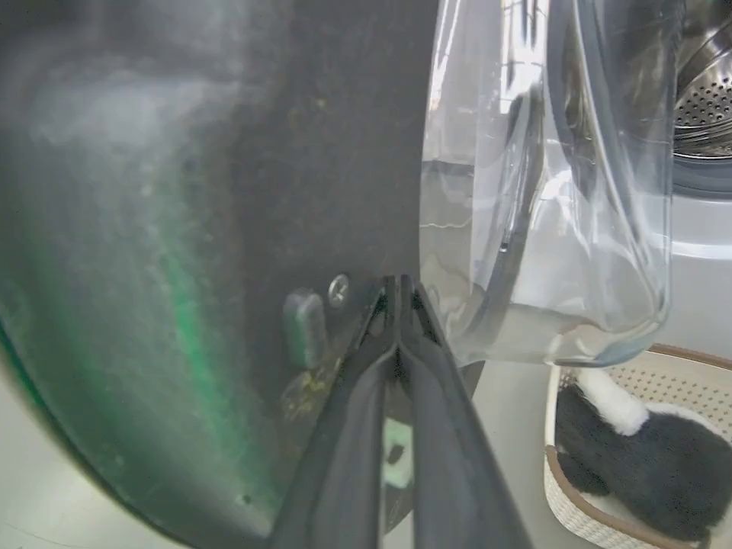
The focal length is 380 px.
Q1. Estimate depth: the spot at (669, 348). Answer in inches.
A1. roughly 17 in

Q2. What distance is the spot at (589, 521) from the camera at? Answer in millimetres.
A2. roughly 343 mm

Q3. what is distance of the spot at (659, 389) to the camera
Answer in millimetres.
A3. roughly 468 mm

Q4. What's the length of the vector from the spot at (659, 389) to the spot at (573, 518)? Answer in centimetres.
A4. roughly 23 cm

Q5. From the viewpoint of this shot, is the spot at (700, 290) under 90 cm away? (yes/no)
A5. yes

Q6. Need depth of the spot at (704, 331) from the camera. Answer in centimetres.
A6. roughly 50 cm

